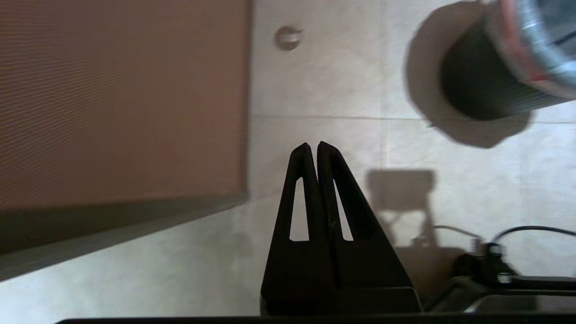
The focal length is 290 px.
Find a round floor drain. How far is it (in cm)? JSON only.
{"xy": [289, 35], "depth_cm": 68.7}
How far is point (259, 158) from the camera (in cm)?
67.2
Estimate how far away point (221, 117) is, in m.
0.464
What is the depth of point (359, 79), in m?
0.674
